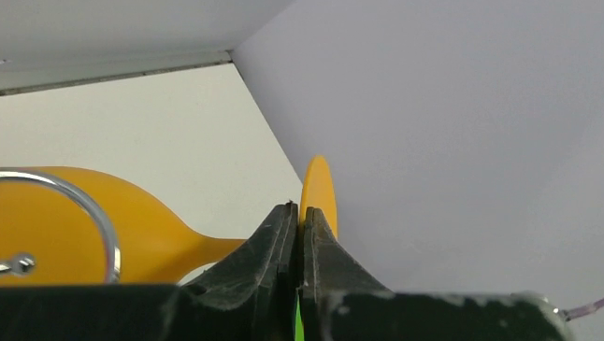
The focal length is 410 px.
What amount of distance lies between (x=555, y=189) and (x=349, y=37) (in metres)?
0.45

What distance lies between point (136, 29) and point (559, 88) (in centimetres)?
64.7

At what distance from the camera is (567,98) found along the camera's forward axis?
24.90 inches

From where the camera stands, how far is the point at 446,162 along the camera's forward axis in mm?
744

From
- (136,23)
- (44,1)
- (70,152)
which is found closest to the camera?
(44,1)

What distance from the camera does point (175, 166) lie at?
1.971ft

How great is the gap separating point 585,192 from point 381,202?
35.7cm

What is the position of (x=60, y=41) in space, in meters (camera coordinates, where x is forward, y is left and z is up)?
(0.489, 0.289, 0.154)

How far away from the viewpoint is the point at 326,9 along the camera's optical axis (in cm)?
75.0

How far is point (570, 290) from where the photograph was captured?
0.72 meters

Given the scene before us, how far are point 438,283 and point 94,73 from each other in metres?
0.72

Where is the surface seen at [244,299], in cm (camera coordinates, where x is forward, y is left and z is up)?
(6.4, 0.9, -2.0)

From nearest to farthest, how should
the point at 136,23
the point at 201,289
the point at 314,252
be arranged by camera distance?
1. the point at 201,289
2. the point at 314,252
3. the point at 136,23

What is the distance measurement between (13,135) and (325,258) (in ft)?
1.57

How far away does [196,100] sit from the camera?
694 mm

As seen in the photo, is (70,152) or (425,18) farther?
(425,18)

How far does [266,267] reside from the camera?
3.43 inches

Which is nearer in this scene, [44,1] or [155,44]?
[44,1]

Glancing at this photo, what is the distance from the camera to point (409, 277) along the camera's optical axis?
851 millimetres

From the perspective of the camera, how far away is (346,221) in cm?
87.3

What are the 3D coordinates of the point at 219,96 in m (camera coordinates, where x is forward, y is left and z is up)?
(0.742, 0.150, 0.134)

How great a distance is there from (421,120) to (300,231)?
2.196 ft

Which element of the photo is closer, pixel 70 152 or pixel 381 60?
pixel 70 152
